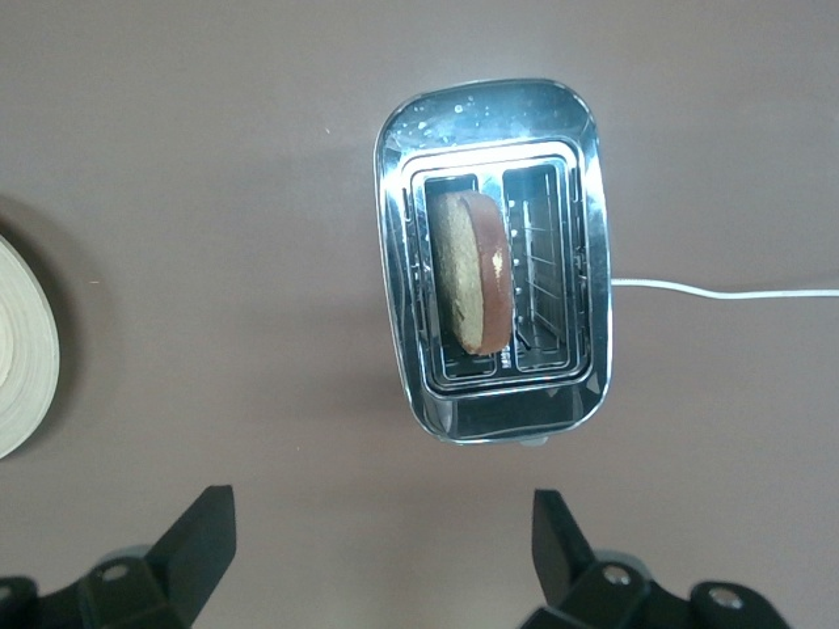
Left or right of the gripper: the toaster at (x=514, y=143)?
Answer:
right
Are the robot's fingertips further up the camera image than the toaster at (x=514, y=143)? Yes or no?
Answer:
no
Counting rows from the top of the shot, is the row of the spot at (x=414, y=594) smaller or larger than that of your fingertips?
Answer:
larger
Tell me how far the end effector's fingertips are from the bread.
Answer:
about 181 mm
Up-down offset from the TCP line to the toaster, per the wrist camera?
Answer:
152 mm up
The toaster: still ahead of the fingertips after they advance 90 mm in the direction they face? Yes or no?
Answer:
yes
